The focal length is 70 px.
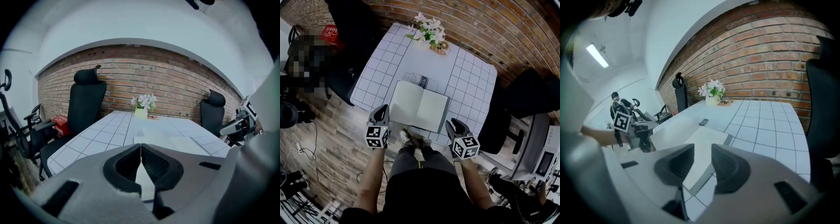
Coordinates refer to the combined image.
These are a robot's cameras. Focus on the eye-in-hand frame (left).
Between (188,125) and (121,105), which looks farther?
(121,105)

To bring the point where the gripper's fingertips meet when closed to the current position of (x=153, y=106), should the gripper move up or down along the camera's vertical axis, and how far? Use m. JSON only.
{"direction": "up", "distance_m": 0.092}

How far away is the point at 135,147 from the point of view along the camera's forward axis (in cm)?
9.3

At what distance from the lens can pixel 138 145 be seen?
0.328ft

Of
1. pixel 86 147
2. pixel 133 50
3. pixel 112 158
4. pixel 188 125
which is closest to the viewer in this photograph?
pixel 112 158

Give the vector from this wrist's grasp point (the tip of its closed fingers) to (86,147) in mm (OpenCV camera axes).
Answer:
(-180, 64, 54)

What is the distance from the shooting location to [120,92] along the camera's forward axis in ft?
2.081

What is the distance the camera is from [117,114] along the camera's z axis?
0.534 m

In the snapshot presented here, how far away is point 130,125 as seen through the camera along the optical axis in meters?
0.371

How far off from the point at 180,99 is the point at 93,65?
104.1cm

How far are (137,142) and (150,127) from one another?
0.550 ft

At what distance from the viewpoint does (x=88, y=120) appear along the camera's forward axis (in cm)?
43.4

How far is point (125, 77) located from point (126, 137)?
56.2cm

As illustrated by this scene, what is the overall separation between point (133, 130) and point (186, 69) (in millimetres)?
815

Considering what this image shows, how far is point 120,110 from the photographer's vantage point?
2.223 feet

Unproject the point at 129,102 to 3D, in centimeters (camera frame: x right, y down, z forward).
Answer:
(-10.2, -9.1, 65.7)

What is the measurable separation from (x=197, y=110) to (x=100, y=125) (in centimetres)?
99.3

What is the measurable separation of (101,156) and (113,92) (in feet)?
2.174

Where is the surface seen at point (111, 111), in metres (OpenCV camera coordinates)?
(-0.303, 0.007, 0.682)

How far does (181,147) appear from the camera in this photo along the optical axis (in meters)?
0.218

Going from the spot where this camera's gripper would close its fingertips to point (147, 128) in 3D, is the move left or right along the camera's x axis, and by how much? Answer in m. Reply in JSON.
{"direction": "right", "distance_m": 0.036}

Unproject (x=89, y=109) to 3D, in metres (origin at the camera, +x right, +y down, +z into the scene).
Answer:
(-0.385, -0.009, 0.439)

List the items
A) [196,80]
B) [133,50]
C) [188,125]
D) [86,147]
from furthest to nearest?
1. [196,80]
2. [133,50]
3. [188,125]
4. [86,147]

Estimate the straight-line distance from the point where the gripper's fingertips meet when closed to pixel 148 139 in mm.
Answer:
166

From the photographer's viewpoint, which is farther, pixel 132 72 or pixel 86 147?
pixel 132 72

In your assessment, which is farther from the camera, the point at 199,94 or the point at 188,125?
the point at 199,94

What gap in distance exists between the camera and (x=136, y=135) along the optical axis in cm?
28.7
